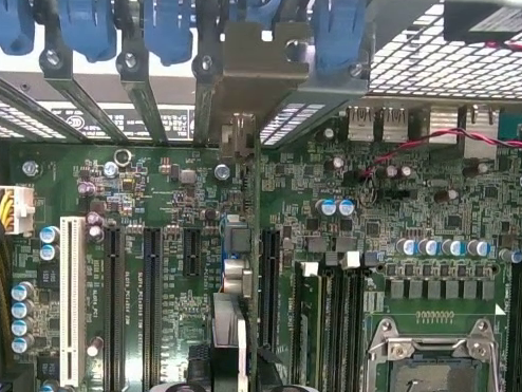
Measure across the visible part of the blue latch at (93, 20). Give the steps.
Actual size ≈ 1.2 cm
Edges: (61, 25), (112, 18)
Size in the image = √((112 − 61)² + (25 − 18)²) = 51 px
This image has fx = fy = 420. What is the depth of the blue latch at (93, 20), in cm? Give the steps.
Distance = focal length × actual size / size in the image = 420 × 1.2 / 51 = 9.9 cm
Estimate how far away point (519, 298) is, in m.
0.232
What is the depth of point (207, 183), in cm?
22.2
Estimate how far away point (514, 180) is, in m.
0.230
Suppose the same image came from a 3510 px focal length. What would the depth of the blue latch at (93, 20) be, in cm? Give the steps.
Distance = focal length × actual size / size in the image = 3510 × 1.2 / 51 = 82.6 cm
